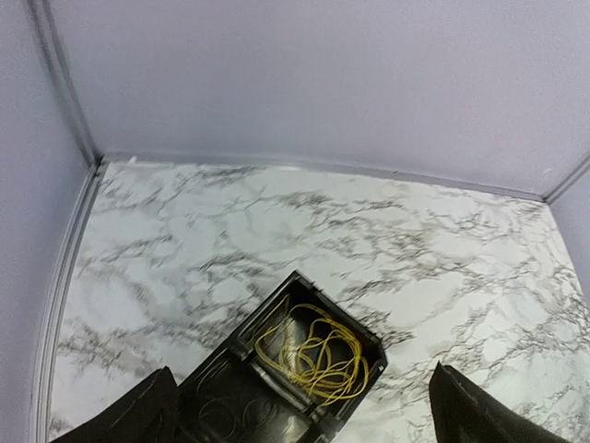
Your fingertips get to the black tray near 234,401 if you move the hand 3.4 in left, 10.5 in down and 6.6 in forward.
